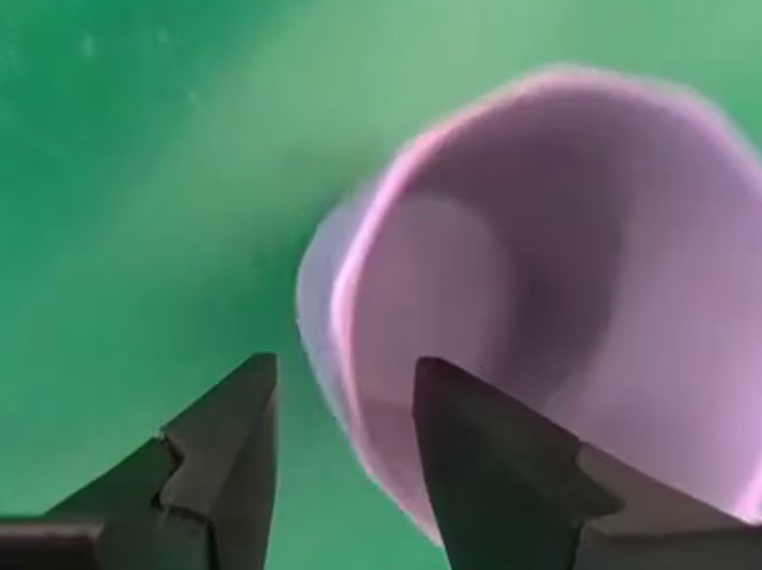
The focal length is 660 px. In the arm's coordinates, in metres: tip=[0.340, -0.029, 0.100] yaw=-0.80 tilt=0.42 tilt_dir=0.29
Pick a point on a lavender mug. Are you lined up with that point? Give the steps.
Lavender mug: pixel (468, 262)
Spot straight below the gripper: (255, 335)
Gap right in the image ≈ 0.070 m
Gap up in the image ≈ 0.023 m
Image right, in the arm's axes = (cos(yaw), sin(yaw)) = (cos(-0.80), sin(-0.80)) = (0.697, -0.717)
Image up, in the arm's axes = (-sin(yaw), cos(yaw)) = (0.717, 0.697)
Move = gap right × image right + gap up × image up = 0.070 × (0.697, -0.717) + 0.023 × (0.717, 0.697) = (0.065, -0.034) m
Target = tip + move = (0.340, -0.029) + (0.065, -0.034) = (0.405, -0.063) m
Distance to move = √(0.065² + (-0.034)²) = 0.073 m
Lined up (within 0.02 m)? 0.073 ≥ 0.02, so no
